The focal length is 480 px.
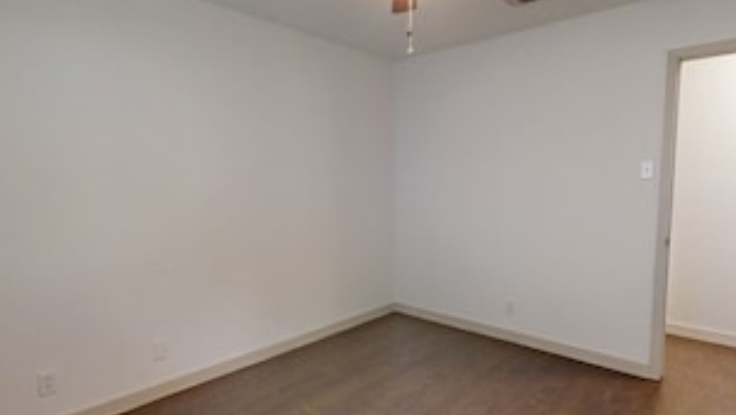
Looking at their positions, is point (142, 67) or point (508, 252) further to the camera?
point (508, 252)

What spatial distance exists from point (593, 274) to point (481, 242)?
90 centimetres

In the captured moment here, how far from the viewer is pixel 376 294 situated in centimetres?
422

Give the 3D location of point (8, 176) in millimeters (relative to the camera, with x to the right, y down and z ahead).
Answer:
(-1585, -131, 2314)

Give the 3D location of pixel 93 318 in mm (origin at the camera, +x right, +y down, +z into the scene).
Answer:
(-1375, 576, 2586)

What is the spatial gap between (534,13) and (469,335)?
7.83 ft

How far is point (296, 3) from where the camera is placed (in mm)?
2940

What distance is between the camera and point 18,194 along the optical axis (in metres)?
2.34

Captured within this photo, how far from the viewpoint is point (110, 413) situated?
264 centimetres

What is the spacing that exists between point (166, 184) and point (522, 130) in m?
2.38

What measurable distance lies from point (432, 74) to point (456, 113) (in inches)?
16.0

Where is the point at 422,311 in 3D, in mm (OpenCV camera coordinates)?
(527, 921, 4172)

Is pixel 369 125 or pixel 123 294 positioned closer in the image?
pixel 123 294

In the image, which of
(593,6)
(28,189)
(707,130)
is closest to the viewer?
(28,189)

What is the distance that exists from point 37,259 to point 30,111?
0.69 m

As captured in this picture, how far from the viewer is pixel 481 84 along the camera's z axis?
3624 millimetres

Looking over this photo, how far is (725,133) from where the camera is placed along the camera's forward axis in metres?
3.32

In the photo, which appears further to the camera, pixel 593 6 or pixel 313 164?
pixel 313 164

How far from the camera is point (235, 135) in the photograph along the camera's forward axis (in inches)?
124

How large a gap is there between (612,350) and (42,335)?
10.6ft

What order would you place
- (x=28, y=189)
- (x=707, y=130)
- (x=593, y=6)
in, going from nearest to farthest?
(x=28, y=189)
(x=593, y=6)
(x=707, y=130)

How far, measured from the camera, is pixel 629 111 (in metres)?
2.86

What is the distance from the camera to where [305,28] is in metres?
3.39
